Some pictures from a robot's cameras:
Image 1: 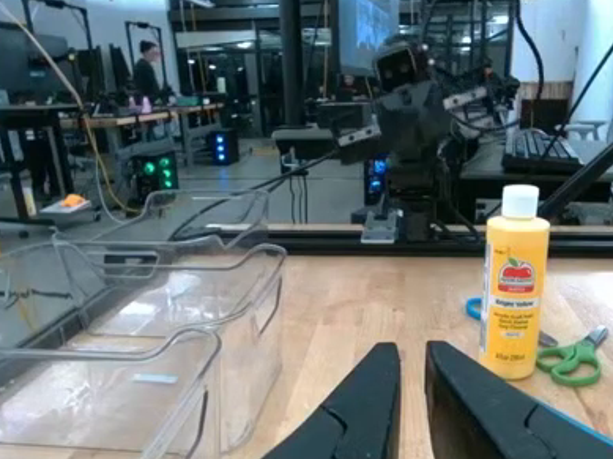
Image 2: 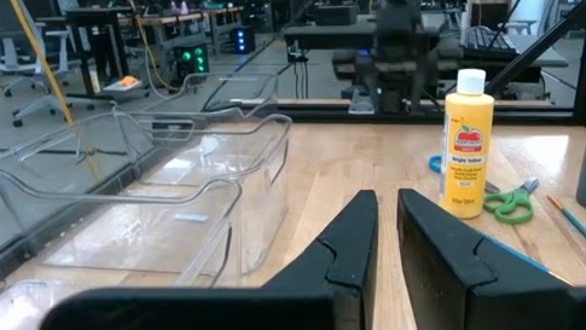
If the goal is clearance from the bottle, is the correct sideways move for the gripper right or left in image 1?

Left

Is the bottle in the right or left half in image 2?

Right

